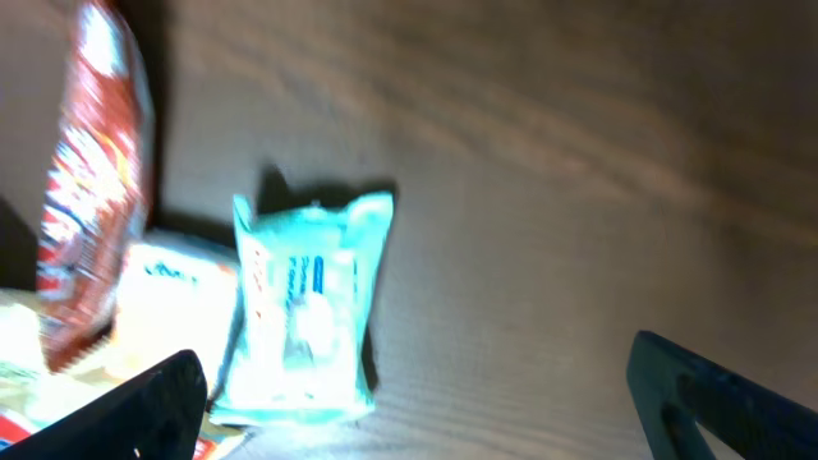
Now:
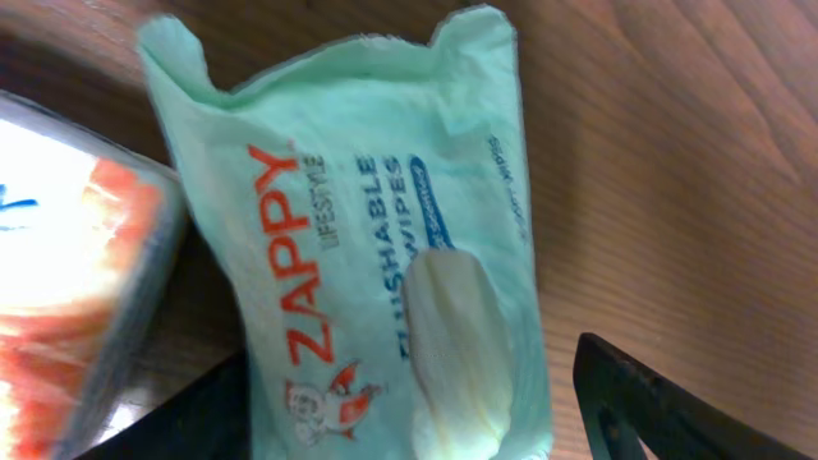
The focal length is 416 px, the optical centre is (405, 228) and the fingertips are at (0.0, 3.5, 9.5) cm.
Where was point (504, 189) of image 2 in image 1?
[353, 278]
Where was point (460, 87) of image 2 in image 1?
[351, 231]
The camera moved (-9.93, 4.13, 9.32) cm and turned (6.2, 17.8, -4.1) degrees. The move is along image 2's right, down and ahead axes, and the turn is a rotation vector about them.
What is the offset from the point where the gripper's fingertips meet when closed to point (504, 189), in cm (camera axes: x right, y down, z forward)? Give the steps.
In image 1: (353, 278)
Lens distortion: small
Corrected for the turn = (353, 278) rotated by (-6.2, -17.8, 4.1) degrees = (203, 323)
Parallax in x = 203 - 504 = -301 px
Pixels from centre = 203 - 405 = -202 px
Depth = (focal length × move right - pixels from centre × move ahead) / parallax = (416 × (-9.93) - (-202) × 9.32) / (-301) = (-4130.88 - (-1882.64)) / (-301) = -2248.24 / (-301) = 7.5 cm
Right of the camera = (x - centre x) × depth / focal length = (504 - 405) × 7.5 / 416 = 1.8 cm
Down from the camera = (y - centre y) × depth / focal length = (189 - 228) × 7.5 / 416 = -0.7 cm
From the fingertips = (right, down, depth) - fingertips = (1.8, -0.7, 7.5) - (0.0, 3.5, 9.5) = (1.8, -4.2, -2.0) cm
Between the fingers? no
